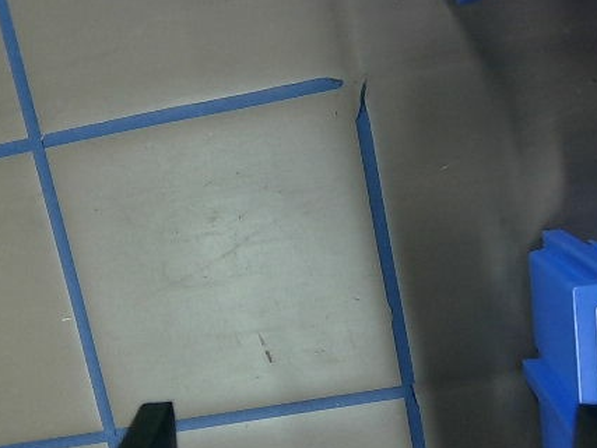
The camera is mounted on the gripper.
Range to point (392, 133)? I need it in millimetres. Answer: It's about 460 millimetres away.
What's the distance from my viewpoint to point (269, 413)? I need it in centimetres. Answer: Depth: 50.8 centimetres.
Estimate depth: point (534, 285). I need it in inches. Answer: Close to 17.9 inches.
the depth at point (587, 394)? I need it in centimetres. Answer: That's 34.7 centimetres.
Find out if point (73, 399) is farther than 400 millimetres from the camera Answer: Yes.
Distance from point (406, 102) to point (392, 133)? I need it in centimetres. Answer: It's about 2.4 centimetres.
